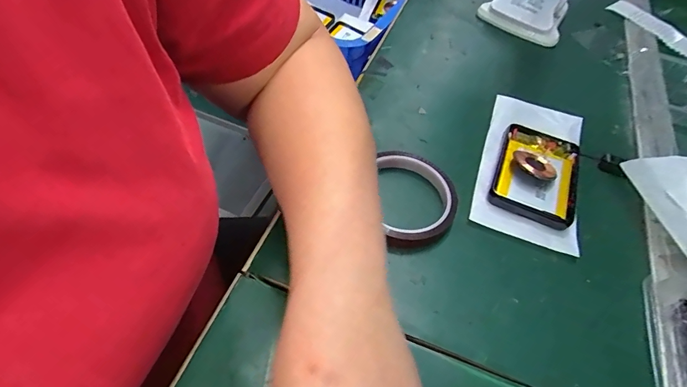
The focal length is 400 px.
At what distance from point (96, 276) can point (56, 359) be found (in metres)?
0.035

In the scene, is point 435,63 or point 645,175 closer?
point 645,175

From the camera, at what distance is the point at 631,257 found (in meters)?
0.336

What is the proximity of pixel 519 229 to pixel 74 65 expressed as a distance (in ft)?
1.062

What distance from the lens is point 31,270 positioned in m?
0.148

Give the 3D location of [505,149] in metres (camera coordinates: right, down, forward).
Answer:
(0.155, -0.042, 0.389)

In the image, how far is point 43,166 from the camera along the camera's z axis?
14.5 cm

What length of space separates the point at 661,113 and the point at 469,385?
1.308ft

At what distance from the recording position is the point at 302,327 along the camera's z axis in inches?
7.67

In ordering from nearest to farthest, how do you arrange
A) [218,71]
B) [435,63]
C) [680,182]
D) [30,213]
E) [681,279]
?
[30,213]
[218,71]
[681,279]
[680,182]
[435,63]

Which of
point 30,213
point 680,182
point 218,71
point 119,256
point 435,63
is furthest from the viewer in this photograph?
point 435,63

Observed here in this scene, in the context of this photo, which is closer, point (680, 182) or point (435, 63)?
point (680, 182)

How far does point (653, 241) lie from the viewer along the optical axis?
1.124 ft

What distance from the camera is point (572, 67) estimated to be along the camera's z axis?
1.681ft

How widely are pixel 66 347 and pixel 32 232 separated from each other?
0.053 metres

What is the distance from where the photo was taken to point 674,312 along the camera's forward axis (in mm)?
300

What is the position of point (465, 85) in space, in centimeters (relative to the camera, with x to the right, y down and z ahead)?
(14.3, -12.6, 47.2)

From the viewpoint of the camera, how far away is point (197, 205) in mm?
212

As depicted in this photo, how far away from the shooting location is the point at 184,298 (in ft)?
0.732

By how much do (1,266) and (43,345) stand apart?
0.038 meters

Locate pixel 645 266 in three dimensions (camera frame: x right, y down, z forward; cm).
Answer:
(24.6, 6.0, 33.0)

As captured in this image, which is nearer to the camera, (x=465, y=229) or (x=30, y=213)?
(x=30, y=213)

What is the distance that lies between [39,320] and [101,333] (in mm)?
28
